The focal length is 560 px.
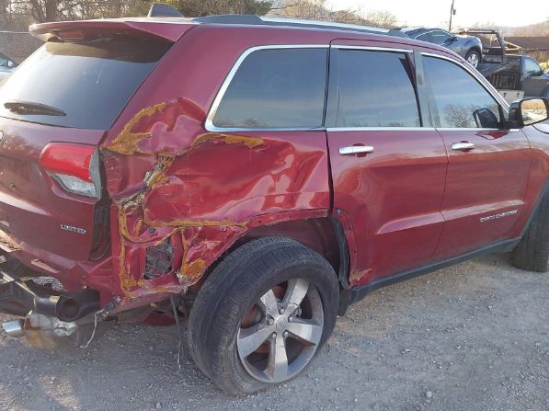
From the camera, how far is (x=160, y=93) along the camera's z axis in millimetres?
2494

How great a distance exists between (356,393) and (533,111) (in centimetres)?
265

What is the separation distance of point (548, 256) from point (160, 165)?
373cm

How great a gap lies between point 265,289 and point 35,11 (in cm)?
2986

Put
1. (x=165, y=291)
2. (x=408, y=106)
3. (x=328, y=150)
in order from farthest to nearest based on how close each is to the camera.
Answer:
(x=408, y=106) → (x=328, y=150) → (x=165, y=291)

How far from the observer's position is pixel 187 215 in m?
2.52

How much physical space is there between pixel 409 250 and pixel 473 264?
1.73 metres

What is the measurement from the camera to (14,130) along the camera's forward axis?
276cm

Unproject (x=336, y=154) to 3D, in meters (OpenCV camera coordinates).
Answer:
(0.33, -0.27, 3.02)

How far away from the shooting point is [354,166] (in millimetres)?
3100

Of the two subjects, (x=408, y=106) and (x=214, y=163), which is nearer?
(x=214, y=163)

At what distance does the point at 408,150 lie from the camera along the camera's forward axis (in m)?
3.39

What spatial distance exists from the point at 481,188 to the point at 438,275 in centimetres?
103

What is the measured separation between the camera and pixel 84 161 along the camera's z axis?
2399 mm

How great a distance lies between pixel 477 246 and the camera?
4218 mm

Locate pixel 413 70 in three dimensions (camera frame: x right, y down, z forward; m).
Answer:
(0.88, -0.85, 3.61)

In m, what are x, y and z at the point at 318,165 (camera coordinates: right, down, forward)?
(0.23, -0.20, 2.94)

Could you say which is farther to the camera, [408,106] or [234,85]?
[408,106]

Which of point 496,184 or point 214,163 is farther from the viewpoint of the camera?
point 496,184

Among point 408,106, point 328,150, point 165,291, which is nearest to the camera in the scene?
point 165,291

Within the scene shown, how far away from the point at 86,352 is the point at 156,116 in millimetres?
1609

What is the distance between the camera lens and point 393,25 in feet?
108

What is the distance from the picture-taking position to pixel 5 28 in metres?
26.4
